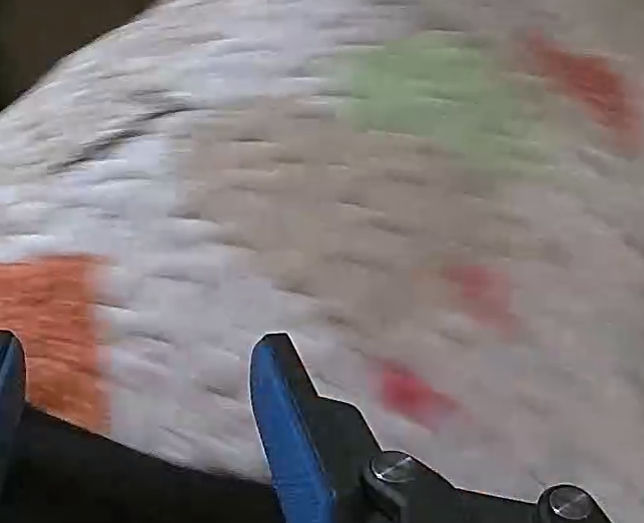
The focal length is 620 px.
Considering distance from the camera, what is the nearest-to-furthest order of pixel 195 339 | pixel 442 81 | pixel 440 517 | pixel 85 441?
pixel 440 517
pixel 85 441
pixel 195 339
pixel 442 81

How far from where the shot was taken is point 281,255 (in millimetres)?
215

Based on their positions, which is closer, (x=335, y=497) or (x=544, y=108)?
(x=335, y=497)

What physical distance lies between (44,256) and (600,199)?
251mm

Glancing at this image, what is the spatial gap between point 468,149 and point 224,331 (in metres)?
0.137

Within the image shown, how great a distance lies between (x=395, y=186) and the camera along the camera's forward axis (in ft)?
0.799

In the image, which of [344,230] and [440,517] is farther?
[344,230]

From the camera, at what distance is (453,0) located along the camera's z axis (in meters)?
0.313

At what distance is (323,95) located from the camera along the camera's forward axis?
256 mm

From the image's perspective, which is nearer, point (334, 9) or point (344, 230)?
point (344, 230)

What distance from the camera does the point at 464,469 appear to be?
207 mm

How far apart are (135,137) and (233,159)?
0.131 feet

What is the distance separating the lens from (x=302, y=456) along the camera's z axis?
0.088m

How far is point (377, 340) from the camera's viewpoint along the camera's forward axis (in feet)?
0.699

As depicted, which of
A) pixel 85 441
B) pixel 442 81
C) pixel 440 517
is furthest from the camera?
pixel 442 81

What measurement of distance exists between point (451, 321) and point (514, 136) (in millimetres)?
104

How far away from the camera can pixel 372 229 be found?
231 mm

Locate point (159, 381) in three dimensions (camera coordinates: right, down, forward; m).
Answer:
(-0.049, 0.038, 0.185)

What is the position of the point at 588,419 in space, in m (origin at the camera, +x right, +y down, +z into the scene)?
(0.114, 0.066, 0.235)

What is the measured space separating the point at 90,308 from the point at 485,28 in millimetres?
245

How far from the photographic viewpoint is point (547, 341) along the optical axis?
0.241 meters

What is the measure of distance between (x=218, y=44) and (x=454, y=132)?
0.113 metres

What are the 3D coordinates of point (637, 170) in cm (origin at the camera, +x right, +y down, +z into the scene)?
(16.9, -4.0, 29.1)
